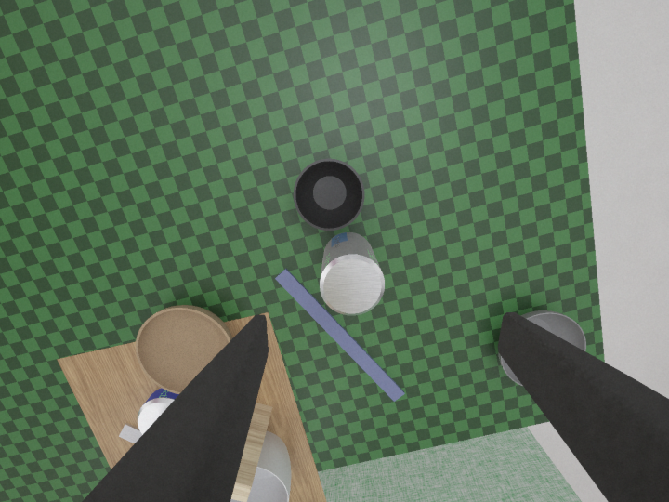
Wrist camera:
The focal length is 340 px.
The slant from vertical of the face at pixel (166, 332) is 61°.
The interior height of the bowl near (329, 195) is 38 mm.
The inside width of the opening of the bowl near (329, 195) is 78 mm.
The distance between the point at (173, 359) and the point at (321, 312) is 225 mm.
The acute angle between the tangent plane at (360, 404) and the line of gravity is 90°.
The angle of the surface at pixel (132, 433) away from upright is 89°.
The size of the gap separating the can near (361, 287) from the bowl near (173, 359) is 152 mm.
